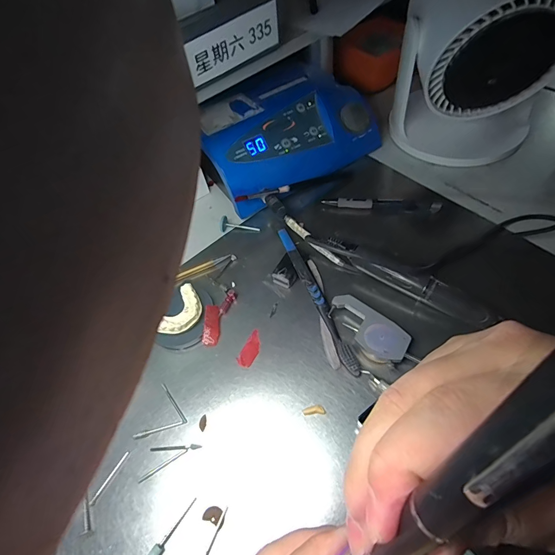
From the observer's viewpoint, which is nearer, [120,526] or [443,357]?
[443,357]

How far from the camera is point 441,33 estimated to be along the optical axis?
0.37 m

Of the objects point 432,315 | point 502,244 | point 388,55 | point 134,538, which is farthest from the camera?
point 388,55

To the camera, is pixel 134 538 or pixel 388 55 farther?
pixel 388 55

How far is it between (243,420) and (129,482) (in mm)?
101

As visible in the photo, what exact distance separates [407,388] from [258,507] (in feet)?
0.68

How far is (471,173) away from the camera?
17.37 inches

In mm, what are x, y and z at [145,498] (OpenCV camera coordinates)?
(-103, 172, 274)

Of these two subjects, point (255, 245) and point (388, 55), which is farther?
point (388, 55)

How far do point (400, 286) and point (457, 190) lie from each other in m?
0.18

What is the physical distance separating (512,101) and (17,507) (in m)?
0.63

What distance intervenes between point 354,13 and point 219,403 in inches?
18.22

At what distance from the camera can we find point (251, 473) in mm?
278

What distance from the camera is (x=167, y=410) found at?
313 millimetres

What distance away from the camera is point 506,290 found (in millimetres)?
381

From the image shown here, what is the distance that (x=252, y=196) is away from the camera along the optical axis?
0.41 m

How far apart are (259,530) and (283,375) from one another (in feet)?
0.38

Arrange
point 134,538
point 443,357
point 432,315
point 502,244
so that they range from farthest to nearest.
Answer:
point 502,244 > point 432,315 > point 134,538 > point 443,357

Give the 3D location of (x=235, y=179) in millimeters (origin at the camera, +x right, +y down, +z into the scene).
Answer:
(-48, -112, 406)

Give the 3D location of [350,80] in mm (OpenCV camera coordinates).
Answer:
(114, -306, 549)

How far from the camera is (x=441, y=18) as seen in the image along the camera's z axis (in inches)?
14.51

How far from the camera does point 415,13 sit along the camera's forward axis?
1.278ft

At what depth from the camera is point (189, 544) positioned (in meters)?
0.25
